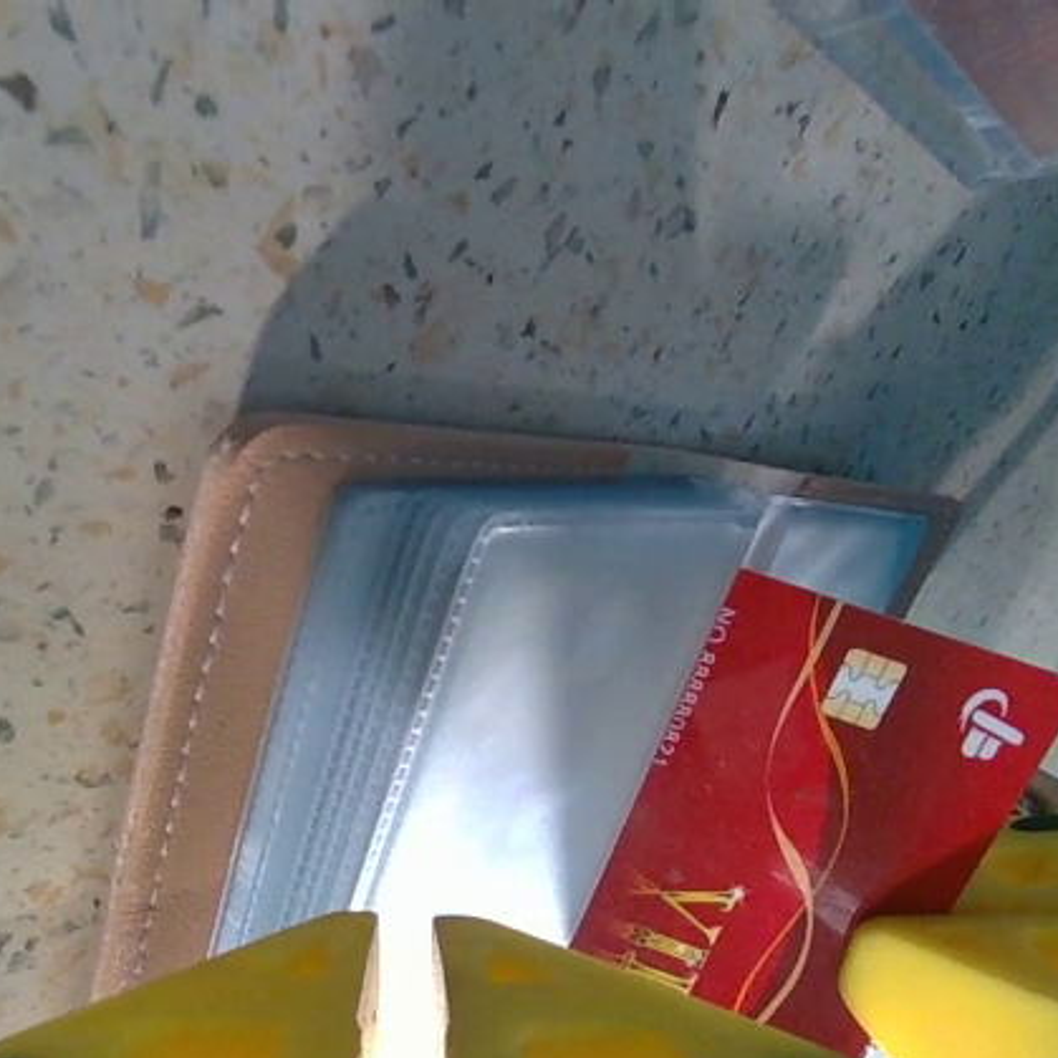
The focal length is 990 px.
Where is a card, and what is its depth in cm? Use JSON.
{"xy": [849, 751], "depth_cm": 13.4}
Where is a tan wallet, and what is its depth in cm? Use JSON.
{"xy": [276, 468], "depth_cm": 8.1}
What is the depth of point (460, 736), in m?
0.103
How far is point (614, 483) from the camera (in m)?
0.116
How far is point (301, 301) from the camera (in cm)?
8.3
